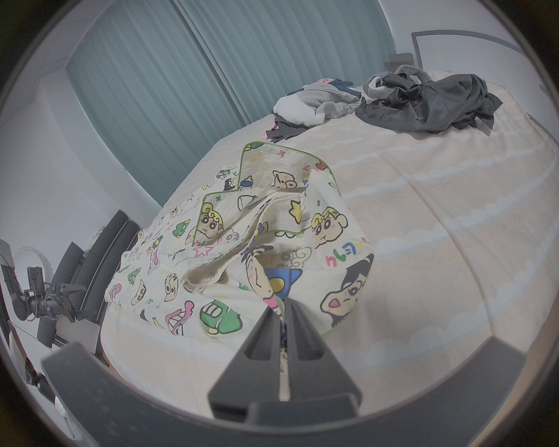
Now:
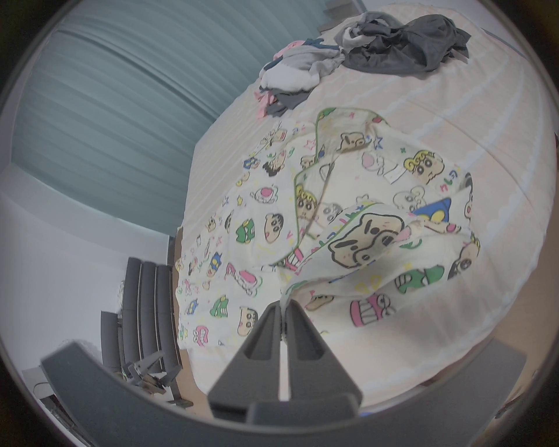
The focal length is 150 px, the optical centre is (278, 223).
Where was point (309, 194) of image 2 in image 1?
[217, 215]
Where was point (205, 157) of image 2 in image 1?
[213, 155]
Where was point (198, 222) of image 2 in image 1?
[171, 205]
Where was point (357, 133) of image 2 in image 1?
[286, 173]
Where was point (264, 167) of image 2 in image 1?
[225, 181]
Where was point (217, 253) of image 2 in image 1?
[161, 236]
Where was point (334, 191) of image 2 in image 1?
[246, 222]
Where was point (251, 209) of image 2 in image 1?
[195, 212]
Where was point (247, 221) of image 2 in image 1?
[188, 220]
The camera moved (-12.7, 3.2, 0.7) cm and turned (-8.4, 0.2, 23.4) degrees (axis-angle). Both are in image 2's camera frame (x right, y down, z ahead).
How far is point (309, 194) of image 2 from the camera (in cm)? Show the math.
Same point in image 1: (217, 215)
Lens distortion: small
Corrected for the turn = (217, 215) rotated by (8.4, -0.2, -23.4) degrees = (213, 219)
Parallax in x = 213 - 309 = -96 px
Pixels from centre = 213 - 278 = -65 px
Depth = (focal length * move right - pixels from centre * move ahead) / parallax = (150 * (-12.7) - (-65) * 0.7) / (-96) = (-1905 - (-45.5)) / (-96) = -1859.5 / (-96) = 19.4 cm
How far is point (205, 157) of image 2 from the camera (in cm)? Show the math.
Same point in image 1: (213, 155)
Lens distortion: too large to triangulate
Depth ≈ 68.1 cm
